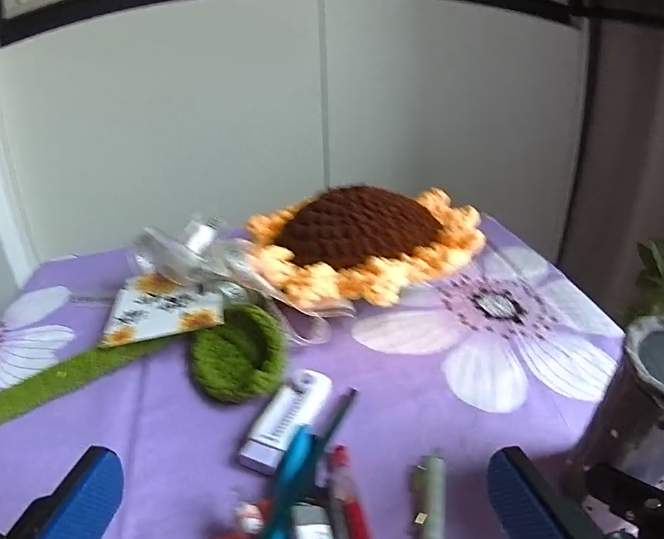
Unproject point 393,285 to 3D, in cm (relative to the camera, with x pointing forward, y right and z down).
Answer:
(29.3, 4.1, 1.1)

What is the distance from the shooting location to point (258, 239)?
1.338 feet

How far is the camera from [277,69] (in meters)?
0.61

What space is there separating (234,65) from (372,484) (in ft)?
1.95

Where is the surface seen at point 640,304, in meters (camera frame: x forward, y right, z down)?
(0.508, 0.441, 0.033)

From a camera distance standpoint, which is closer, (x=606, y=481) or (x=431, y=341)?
(x=606, y=481)

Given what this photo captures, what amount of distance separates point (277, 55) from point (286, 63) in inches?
0.75

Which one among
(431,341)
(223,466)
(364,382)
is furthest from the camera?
(431,341)

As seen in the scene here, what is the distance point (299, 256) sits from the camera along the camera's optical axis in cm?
33.8

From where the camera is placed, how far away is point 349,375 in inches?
11.49

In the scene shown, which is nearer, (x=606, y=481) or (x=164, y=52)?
(x=606, y=481)

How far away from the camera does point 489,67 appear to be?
682mm

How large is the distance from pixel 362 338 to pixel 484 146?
57.6 cm

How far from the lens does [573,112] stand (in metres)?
0.76

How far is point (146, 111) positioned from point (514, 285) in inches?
21.90

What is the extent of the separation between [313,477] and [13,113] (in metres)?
0.69

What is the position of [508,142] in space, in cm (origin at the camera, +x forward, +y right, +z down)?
(76.1, 33.6, -24.9)

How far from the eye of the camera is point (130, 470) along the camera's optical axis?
0.21m

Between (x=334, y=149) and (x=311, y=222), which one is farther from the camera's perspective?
(x=334, y=149)

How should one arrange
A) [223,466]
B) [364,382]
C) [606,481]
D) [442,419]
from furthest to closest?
[364,382], [442,419], [223,466], [606,481]

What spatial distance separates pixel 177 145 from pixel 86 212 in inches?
7.49

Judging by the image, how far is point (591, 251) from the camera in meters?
0.87

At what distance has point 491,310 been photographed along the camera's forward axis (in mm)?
361
